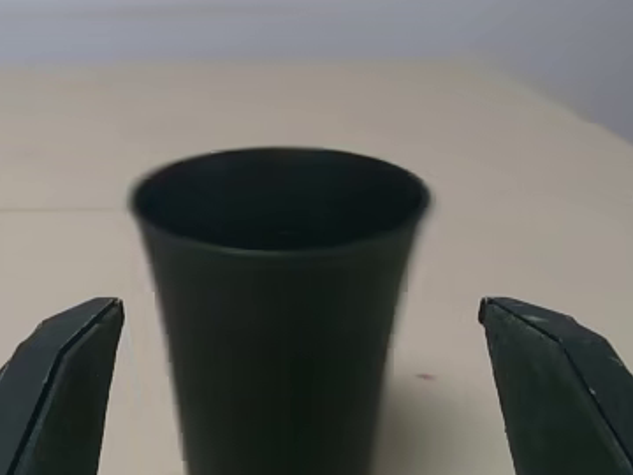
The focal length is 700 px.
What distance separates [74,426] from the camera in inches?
3.74

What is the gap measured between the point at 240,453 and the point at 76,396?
4.01 inches

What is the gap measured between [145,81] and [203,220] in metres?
0.73

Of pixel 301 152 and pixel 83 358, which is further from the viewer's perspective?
pixel 301 152

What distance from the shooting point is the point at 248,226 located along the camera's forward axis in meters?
0.23

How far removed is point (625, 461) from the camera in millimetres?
84

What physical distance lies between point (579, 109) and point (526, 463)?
1.47m

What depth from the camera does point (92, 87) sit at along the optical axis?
860mm

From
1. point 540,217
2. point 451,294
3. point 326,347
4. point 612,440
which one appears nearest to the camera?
point 612,440

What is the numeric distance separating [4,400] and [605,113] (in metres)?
1.54

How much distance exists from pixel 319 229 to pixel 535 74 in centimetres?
129.9

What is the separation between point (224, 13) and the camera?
128.5 centimetres

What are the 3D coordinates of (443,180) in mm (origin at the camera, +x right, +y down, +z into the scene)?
(96, -44, 551)

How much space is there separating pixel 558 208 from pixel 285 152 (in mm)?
324

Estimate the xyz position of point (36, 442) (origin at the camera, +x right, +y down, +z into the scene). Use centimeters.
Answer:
(-3.4, 2.5, 8.1)

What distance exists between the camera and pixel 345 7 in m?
1.31

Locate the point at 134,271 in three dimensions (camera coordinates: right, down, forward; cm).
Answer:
(-10.6, 2.0, 39.5)

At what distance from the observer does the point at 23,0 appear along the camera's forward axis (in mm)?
1238

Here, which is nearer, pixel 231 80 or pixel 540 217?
pixel 540 217

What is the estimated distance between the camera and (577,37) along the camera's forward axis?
4.588 feet

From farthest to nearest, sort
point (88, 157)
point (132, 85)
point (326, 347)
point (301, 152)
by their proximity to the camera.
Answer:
point (132, 85), point (88, 157), point (301, 152), point (326, 347)

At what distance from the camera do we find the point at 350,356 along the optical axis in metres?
0.18

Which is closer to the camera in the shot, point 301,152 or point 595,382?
point 595,382
